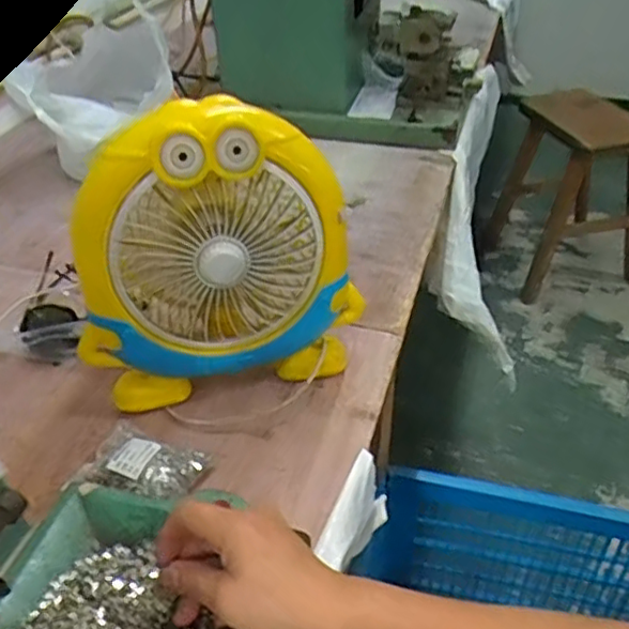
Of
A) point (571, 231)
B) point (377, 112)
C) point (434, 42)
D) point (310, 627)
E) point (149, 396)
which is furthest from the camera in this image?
point (571, 231)

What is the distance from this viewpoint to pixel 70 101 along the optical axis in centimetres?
93.9

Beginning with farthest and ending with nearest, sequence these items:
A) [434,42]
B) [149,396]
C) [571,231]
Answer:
[571,231] → [434,42] → [149,396]

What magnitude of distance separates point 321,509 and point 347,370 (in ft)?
0.55

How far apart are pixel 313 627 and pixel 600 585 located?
85.8 cm

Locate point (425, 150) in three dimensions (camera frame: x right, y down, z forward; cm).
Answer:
(18.0, -26.6, 107.9)

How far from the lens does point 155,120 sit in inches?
20.74

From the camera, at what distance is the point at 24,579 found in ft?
1.45

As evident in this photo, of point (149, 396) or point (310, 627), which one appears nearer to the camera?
point (310, 627)

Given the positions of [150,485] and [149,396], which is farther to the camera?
[149,396]

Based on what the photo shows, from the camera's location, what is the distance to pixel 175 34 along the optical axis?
1.64m

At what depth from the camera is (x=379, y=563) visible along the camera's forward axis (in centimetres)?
114.1

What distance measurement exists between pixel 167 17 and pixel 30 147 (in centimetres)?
75.6

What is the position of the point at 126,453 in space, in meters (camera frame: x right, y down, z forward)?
(-0.159, 0.117, 0.563)

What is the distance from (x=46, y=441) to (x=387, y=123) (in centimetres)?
75.6

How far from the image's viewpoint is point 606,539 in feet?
3.18

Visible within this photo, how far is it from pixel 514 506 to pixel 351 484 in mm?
498

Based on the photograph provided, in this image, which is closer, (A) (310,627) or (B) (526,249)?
(A) (310,627)

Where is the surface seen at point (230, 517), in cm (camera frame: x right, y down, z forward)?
(-5.0, 12.0, 39.3)

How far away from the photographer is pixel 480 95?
123.6cm

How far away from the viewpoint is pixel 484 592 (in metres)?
1.14

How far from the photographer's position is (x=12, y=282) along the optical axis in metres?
0.83

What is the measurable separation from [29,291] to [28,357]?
132 mm
